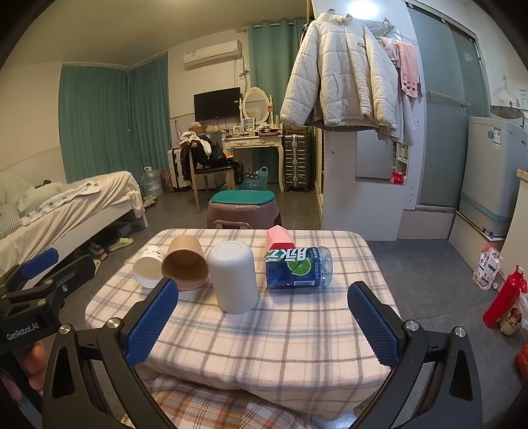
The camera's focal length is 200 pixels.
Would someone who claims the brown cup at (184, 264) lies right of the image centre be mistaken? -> yes
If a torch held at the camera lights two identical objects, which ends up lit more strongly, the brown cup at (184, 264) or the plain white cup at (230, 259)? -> the plain white cup
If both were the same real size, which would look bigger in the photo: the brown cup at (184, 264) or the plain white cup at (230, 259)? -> the plain white cup
